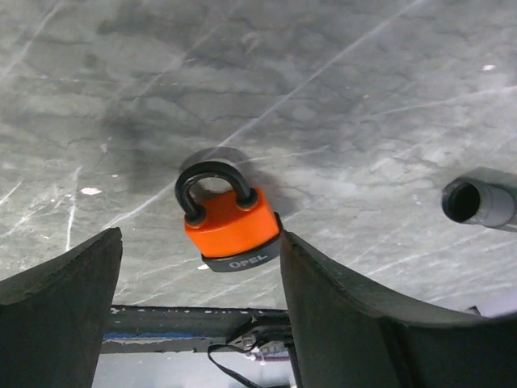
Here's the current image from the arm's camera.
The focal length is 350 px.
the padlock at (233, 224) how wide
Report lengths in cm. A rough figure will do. That'd be about 4 centimetres.
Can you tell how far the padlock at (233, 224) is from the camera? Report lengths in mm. It's roughly 162 millimetres from the lens.
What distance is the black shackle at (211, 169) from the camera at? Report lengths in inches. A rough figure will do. 6 inches, roughly.
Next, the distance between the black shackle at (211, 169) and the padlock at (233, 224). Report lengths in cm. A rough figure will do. The distance is about 3 centimetres.
